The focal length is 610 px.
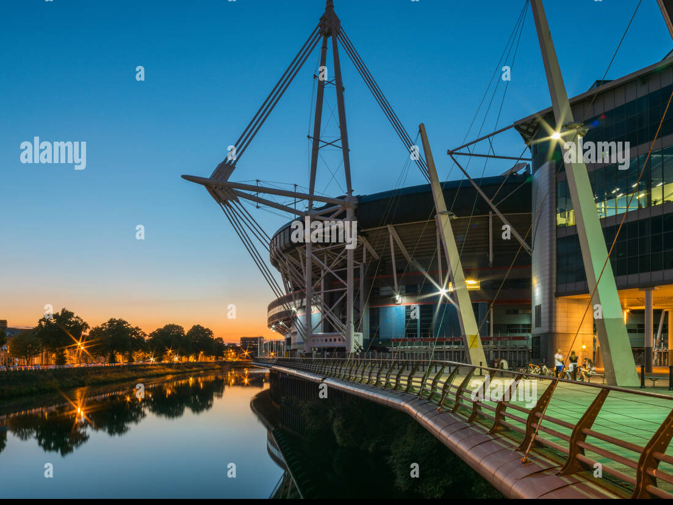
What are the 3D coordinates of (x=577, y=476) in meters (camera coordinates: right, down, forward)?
(2.63, 2.44, 6.72)

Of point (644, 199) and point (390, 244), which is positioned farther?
point (390, 244)

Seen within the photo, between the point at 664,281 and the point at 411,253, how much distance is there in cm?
3158

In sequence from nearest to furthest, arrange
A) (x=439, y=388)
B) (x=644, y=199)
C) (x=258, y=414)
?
(x=439, y=388) < (x=644, y=199) < (x=258, y=414)

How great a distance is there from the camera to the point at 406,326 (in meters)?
66.6

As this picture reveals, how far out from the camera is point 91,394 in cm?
6997

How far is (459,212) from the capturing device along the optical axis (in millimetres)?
56077

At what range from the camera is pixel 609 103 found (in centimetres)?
3826

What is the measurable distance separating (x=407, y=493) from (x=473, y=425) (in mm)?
8597

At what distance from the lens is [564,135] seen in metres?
17.1

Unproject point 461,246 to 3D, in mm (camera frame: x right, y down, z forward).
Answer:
(12336, -597, 60935)

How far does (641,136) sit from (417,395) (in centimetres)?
2630

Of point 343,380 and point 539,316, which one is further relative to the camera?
point 539,316

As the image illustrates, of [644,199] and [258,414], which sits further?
[258,414]

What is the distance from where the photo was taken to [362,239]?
6265 cm

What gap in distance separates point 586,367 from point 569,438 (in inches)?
924

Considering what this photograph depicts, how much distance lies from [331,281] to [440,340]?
63.1 ft

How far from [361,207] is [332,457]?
3566 centimetres

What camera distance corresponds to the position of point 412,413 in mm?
15713

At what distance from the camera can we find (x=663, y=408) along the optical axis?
5.72m

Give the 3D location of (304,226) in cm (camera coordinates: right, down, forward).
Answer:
(-281, -222, 5336)

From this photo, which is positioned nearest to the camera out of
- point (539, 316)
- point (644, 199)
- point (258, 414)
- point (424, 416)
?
point (424, 416)

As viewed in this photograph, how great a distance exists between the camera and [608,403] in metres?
6.58
